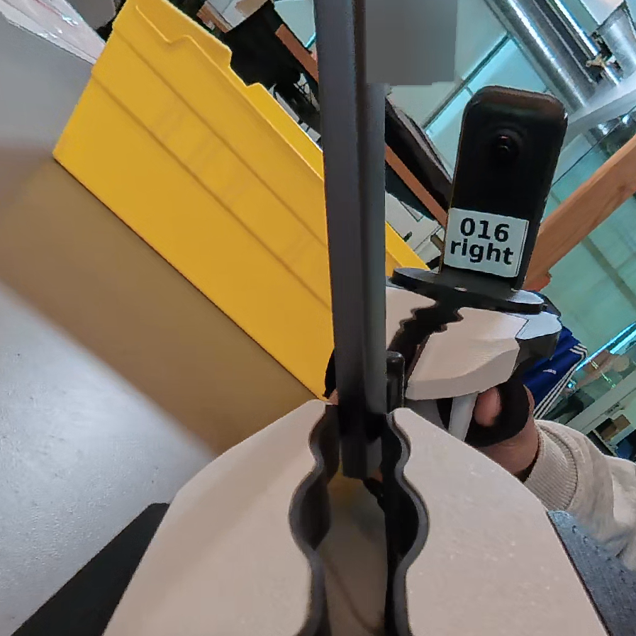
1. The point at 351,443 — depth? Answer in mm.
134 mm
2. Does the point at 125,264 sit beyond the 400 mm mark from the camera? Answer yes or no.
No
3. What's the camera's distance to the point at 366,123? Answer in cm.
11.2 cm
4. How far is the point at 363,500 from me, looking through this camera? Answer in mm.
319 mm
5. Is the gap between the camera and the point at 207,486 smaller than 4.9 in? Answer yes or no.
Yes
